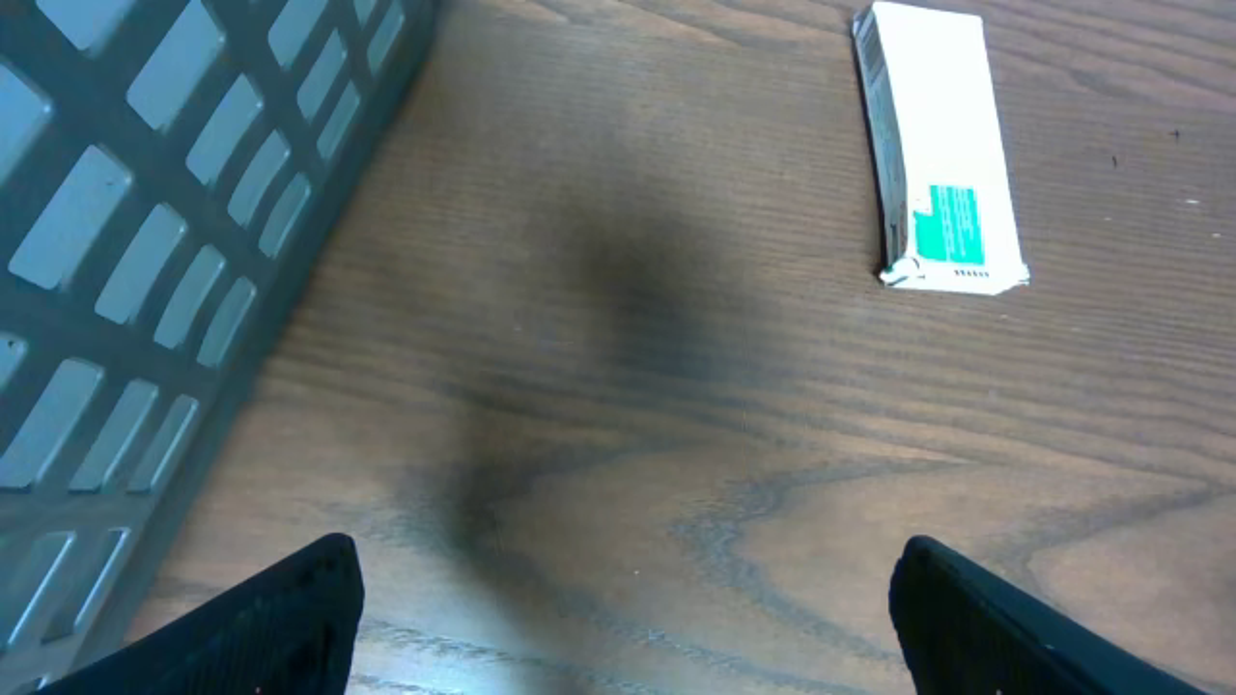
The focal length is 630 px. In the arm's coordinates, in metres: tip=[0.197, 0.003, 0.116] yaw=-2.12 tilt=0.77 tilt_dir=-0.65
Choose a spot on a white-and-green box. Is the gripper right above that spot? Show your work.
White-and-green box: pixel (945, 143)
Going straight down, the gripper lands at: (584, 557)
Gap right in the image ≈ 0.138 m
Gap up in the image ≈ 0.156 m
Image right, in the arm's axes = (cos(yaw), sin(yaw)) = (cos(-2.12), sin(-2.12)) = (-0.522, -0.853)
Image up, in the arm's axes = (-sin(yaw), cos(yaw)) = (0.853, -0.522)
Move = gap right * image right + gap up * image up = 0.138 * (-0.522, -0.853) + 0.156 * (0.853, -0.522) = (0.061, -0.199) m
Goal = tip + move = (0.197, 0.003) + (0.061, -0.199) = (0.258, -0.196) m
Length of the move = sqrt(0.061^2 + (-0.199)^2) = 0.208 m
Lined up (within 0.02 m)? 0.208 >= 0.02, so no
